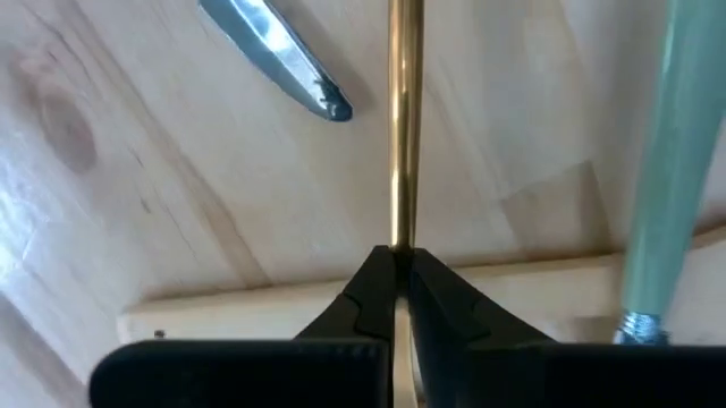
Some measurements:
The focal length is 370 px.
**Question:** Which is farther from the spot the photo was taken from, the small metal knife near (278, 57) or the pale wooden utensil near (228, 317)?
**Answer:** pale wooden utensil

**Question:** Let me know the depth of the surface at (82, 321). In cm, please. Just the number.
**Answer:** 14

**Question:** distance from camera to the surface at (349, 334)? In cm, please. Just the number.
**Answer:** 6

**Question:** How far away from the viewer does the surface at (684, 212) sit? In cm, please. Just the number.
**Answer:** 10

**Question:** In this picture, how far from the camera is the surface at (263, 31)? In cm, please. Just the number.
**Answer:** 11

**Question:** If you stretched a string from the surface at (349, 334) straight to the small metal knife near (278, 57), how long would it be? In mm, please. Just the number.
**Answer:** 84

